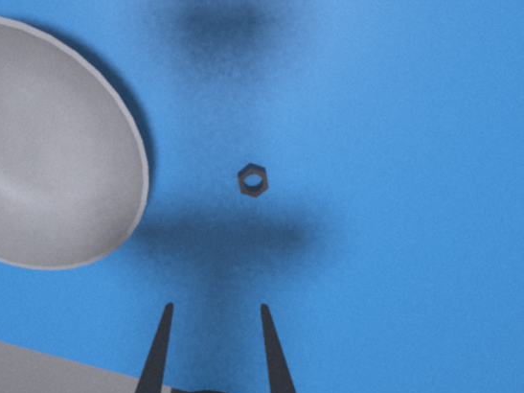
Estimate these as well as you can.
**Hey, is the nut at (256,188) within 0.06 m of your fingertips right now? Answer yes or no.**
no

**How far am I from the bowl at (23,145), measured at the fingertips? In m, please. A rough figure will do.**
0.18 m

**right of the claw: the spot at pixel (255,368)? Answer yes or no.**
yes

**how far left-right is the spot at pixel (60,16) relative to the hand
In m, please. A rough figure will do.**
0.09 m left

**Would the hand remain short of the spot at pixel (255,368) following a 0.06 m forward move along its axis? Answer yes or no.**
yes

**How far forward, along the gripper's axis, is the spot at pixel (60,16) from the tips of the jaws? In m, please. A rough figure will do.**
0.13 m

